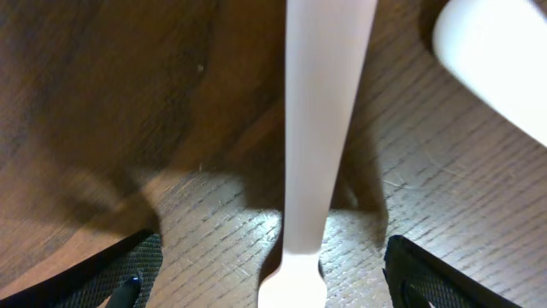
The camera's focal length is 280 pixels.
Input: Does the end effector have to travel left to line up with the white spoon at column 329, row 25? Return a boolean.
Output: false
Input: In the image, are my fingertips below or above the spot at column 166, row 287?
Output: above
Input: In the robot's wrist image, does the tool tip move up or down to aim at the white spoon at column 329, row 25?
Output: up
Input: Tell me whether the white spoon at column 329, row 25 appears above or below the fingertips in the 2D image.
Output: above
